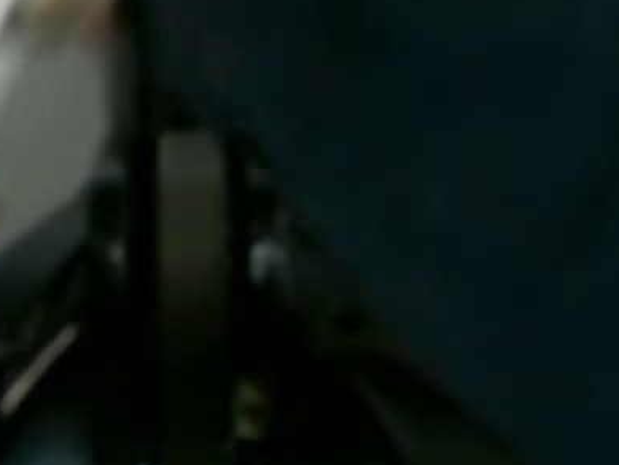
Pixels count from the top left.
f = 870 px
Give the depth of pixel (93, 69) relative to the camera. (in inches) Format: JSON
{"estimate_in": 5.0}
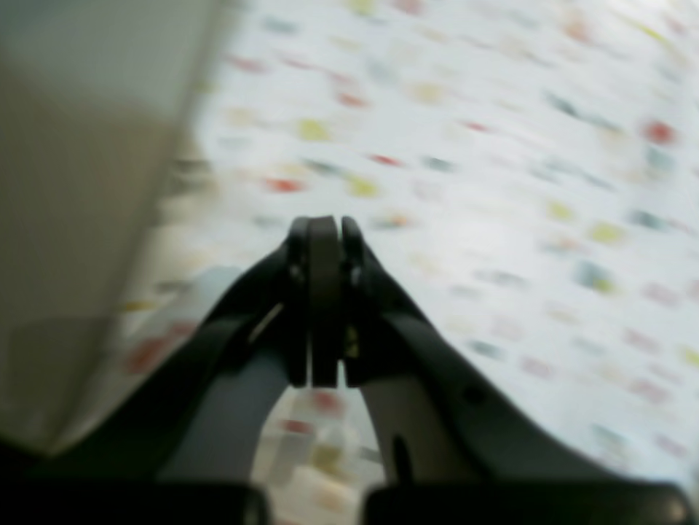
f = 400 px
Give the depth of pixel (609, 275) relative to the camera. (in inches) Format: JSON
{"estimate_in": 7.8}
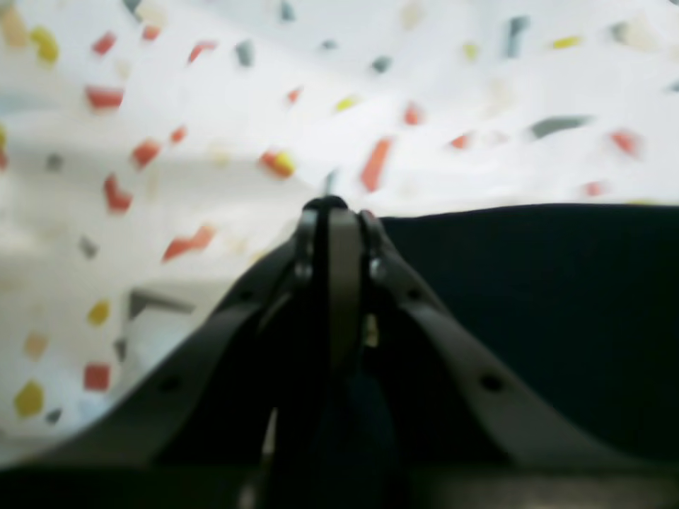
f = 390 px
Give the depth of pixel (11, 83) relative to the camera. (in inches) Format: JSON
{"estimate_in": 6.0}
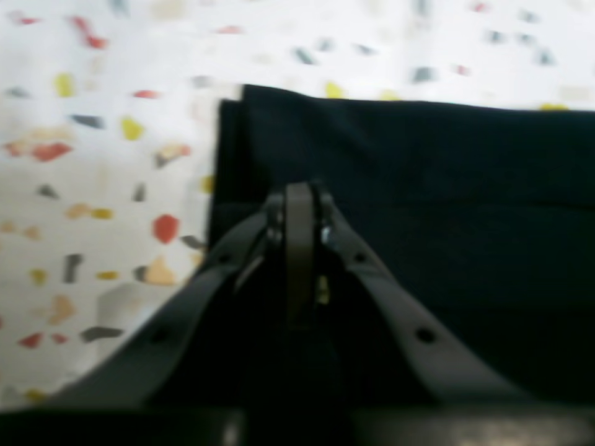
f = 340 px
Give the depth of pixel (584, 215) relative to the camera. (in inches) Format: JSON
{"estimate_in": 5.9}
